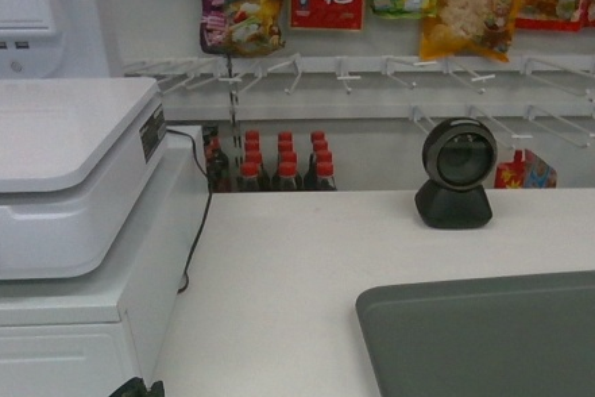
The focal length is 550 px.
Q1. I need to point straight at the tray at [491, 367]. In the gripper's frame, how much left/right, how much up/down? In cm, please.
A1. 13.3 cm to the right, 24.3 cm down

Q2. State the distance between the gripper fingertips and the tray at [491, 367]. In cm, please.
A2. 39.3 cm

